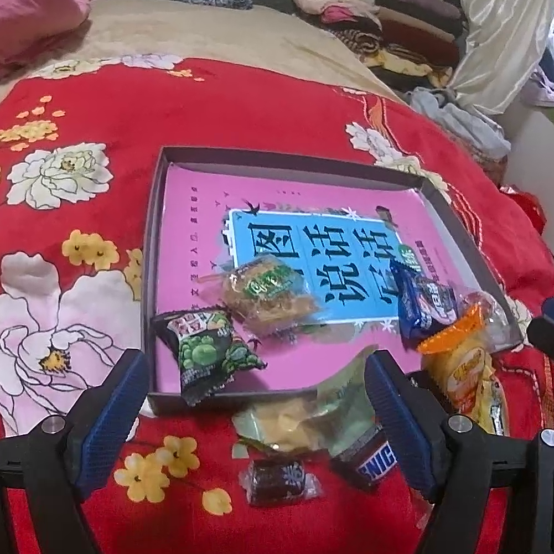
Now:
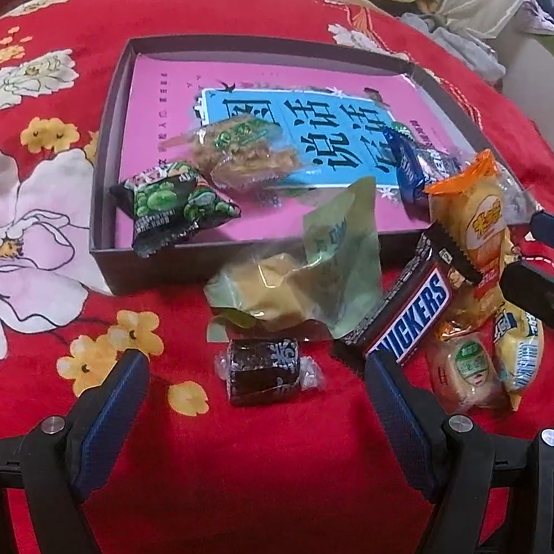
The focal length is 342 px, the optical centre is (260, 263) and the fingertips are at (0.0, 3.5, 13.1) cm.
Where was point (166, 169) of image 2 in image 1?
[205, 319]
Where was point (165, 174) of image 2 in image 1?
[204, 326]
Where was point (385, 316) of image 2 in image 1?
[374, 441]
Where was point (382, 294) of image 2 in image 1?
[374, 423]
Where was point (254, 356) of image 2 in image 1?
[271, 475]
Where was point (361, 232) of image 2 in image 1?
[361, 382]
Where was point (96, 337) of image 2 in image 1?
[146, 455]
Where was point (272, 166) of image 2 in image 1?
[292, 313]
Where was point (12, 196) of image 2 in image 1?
[53, 301]
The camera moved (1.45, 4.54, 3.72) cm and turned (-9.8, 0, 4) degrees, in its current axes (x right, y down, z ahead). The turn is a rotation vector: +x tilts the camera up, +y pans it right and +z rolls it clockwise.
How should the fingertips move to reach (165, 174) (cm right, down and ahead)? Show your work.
Match in image 1: (204, 326)
Lens distortion: small
Corrected for the turn = (204, 326) rotated by (9.8, 0, -4) degrees = (207, 271)
Parallax in y = 271 - 174 = 97 px
Pixels from centre = 271 - 263 = 8 px
Depth = (focal length * move down - pixels from centre * move ahead) / parallax = (342 * 4.54 - 8 * 3.72) / 97 = (1552.68 - 29.76) / 97 = 1522.92 / 97 = 15.7 cm
Right of the camera ≈ -4.6 cm
Down from the camera ≈ -4.3 cm
From the fingertips = (right, down, depth) - fingertips = (-4.6, -4.3, 15.7) - (0.0, 3.5, 13.1) = (-4.6, -7.8, 2.6) cm
Would closing now pinch that exact spot? no
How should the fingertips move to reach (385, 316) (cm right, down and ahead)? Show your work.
Match in image 1: (374, 441)
Lens distortion: too large to triangulate
Depth by eye ≈ 15.4 cm
Right of the camera ≈ 5.9 cm
Down from the camera ≈ 2.5 cm
From the fingertips = (right, down, depth) - fingertips = (5.9, 2.5, 15.4) - (0.0, 3.5, 13.1) = (5.9, -1.0, 2.3) cm
Would closing now pinch that exact spot? no
